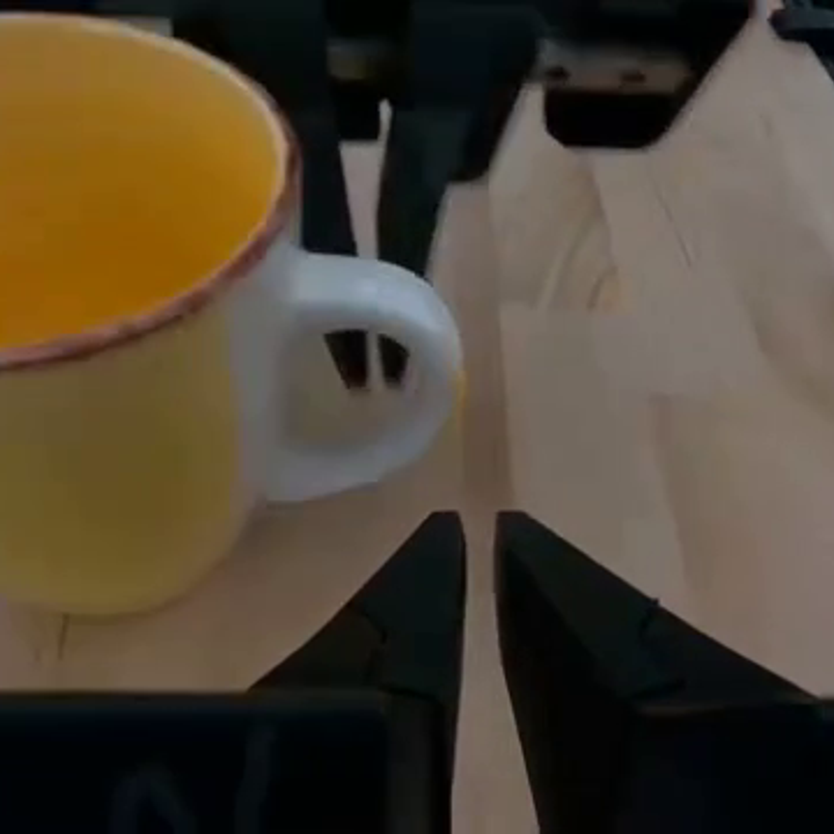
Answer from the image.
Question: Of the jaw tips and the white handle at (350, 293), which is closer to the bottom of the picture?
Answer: the jaw tips

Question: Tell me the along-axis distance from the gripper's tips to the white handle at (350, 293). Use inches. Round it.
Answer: 1

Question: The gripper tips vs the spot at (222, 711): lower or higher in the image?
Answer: higher

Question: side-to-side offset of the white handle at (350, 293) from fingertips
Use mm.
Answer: left: 22

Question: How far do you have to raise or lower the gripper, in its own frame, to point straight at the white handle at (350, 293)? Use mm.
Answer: up: 33

